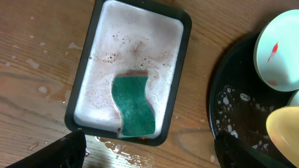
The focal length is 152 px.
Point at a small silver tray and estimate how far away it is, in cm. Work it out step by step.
Position in the image: (178, 73)
Opposite edges: (80, 59), (179, 80)
Size in the image = √((179 - 80)² + (80 - 59)²) = 101 px
True size ≈ 19.5 cm
Depth = focal length × true size / size in the image = 152 × 19.5 / 101 = 29.3 cm
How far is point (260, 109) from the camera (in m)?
0.363
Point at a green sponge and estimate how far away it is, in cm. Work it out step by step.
Position in the image: (134, 106)
Opposite edges: (128, 77), (138, 136)
Size in the image = √((138 - 128)² + (136 - 77)²) = 60 px
True size ≈ 11.3 cm
Depth = focal length × true size / size in the image = 152 × 11.3 / 60 = 28.6 cm
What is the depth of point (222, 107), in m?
0.344
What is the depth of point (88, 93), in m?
0.290
